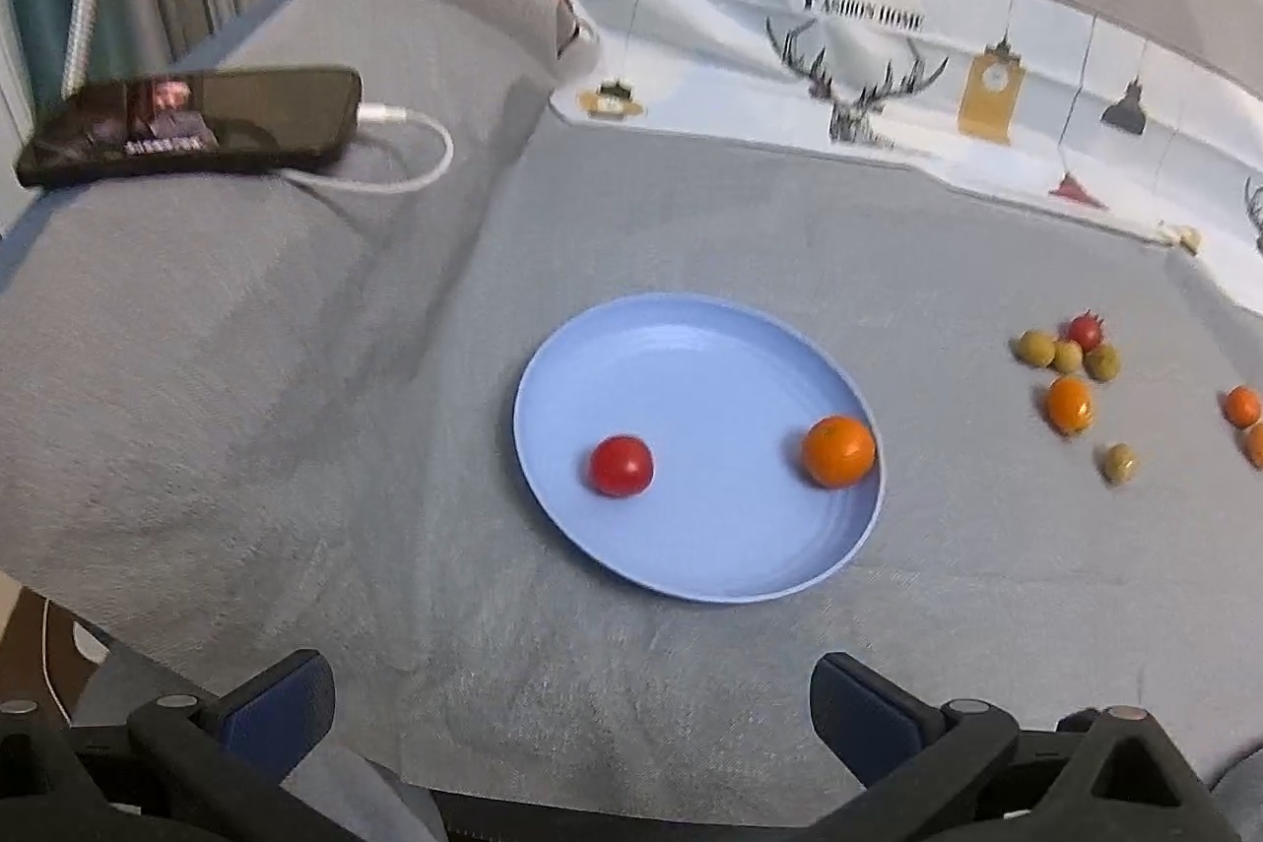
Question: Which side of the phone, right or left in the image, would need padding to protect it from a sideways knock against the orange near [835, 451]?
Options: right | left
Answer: right

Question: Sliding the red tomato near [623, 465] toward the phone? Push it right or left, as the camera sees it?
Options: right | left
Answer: left

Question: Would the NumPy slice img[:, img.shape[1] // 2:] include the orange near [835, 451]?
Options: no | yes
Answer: yes

